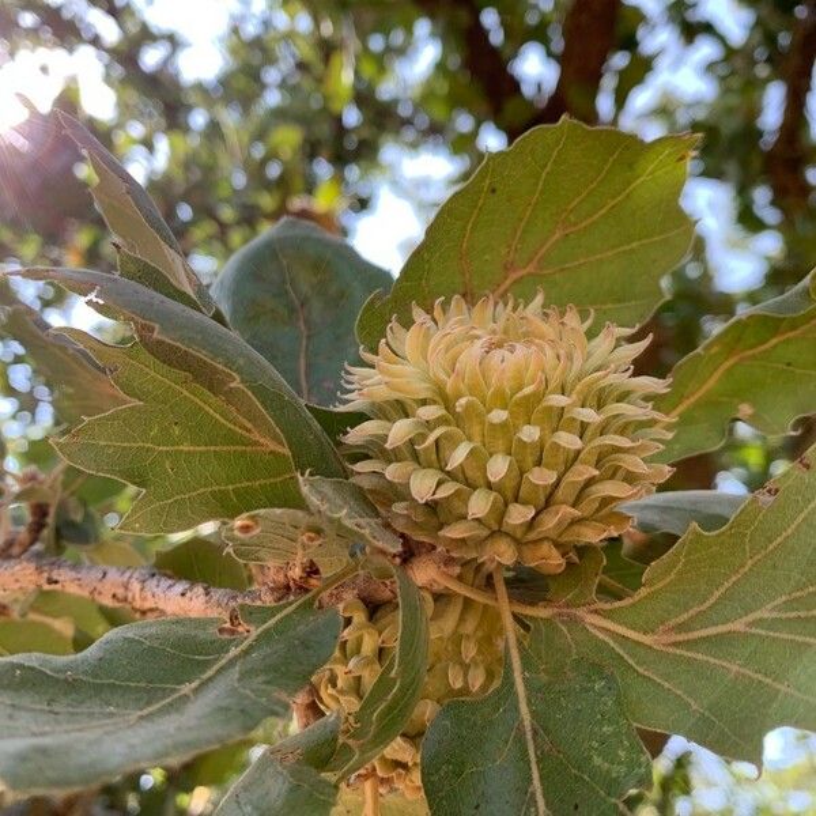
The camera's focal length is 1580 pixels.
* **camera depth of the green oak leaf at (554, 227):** 0.20 m.
